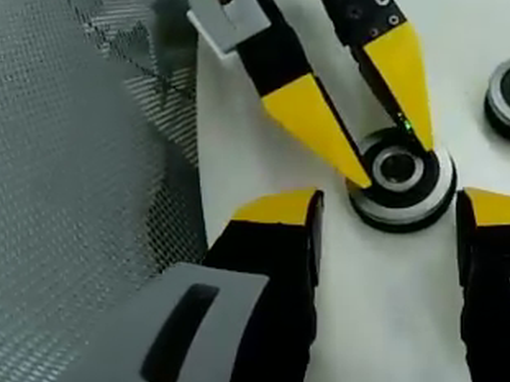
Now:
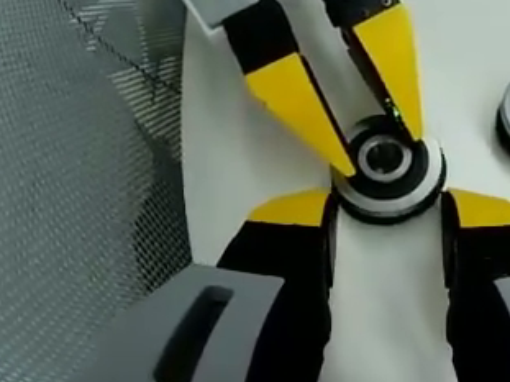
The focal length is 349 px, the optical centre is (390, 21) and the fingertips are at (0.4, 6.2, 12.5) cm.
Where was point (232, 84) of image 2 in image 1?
[245, 99]
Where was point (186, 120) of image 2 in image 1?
[202, 134]
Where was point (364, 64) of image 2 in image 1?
[375, 80]
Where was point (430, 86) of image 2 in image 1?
[436, 97]
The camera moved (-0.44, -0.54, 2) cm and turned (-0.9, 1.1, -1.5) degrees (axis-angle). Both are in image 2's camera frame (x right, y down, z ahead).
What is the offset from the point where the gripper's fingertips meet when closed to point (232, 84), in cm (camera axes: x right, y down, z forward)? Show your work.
In image 1: (245, 99)
Lens distortion: too large to triangulate
Depth by eye ≈ 17.6 cm
Right of the camera ≈ -8.8 cm
Down from the camera ≈ 3.5 cm
From the fingertips = (right, down, depth) - fingertips = (-8.8, 3.5, 17.6) - (0.4, 6.2, 12.5) = (-9.2, -2.7, 5.1) cm
Between the fingers? no
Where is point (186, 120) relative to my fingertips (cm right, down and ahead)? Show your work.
In image 1: (202, 134)
Lens distortion: too large to triangulate
Depth by eye ≈ 15.7 cm
Right of the camera ≈ -10.9 cm
Down from the camera ≈ 5.3 cm
From the fingertips = (right, down, depth) - fingertips = (-10.9, 5.3, 15.7) - (0.4, 6.2, 12.5) = (-11.3, -0.9, 3.2) cm
Between the fingers? no
